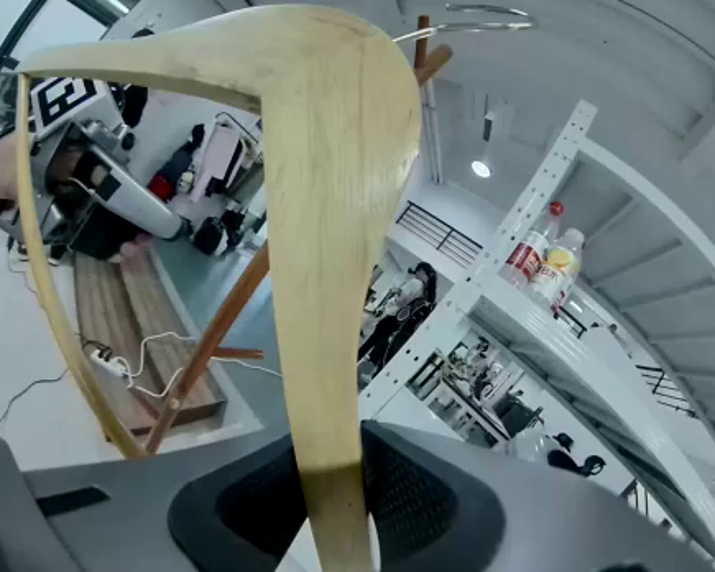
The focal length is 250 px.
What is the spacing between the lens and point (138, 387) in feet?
3.764

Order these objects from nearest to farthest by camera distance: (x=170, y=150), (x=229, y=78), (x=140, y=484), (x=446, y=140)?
(x=140, y=484) < (x=229, y=78) < (x=170, y=150) < (x=446, y=140)

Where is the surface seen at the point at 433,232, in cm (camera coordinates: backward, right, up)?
(-684.2, 213.9, 151.0)

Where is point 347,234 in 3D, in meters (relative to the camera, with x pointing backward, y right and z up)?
(-0.074, -0.003, 0.016)

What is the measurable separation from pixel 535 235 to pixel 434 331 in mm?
277

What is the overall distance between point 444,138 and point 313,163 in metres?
6.718

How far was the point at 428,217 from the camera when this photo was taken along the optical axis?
6948mm

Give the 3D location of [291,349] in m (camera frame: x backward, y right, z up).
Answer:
(-0.073, -0.020, -0.019)

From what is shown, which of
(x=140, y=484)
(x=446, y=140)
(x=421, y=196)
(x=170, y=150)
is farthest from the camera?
(x=421, y=196)

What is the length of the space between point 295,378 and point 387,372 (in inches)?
16.51

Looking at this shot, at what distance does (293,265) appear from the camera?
71 mm

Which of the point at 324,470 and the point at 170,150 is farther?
the point at 170,150

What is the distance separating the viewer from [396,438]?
0.080m

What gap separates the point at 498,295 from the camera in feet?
1.409

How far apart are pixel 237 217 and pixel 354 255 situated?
13.212 feet

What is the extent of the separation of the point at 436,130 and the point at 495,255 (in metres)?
6.009

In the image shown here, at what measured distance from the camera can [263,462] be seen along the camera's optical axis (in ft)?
0.209

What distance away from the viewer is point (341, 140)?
0.071m

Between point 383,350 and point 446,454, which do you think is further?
point 383,350

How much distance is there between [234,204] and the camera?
11.157ft

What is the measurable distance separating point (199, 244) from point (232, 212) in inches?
26.96

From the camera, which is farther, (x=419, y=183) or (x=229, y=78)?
(x=419, y=183)

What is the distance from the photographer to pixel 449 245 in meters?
6.620
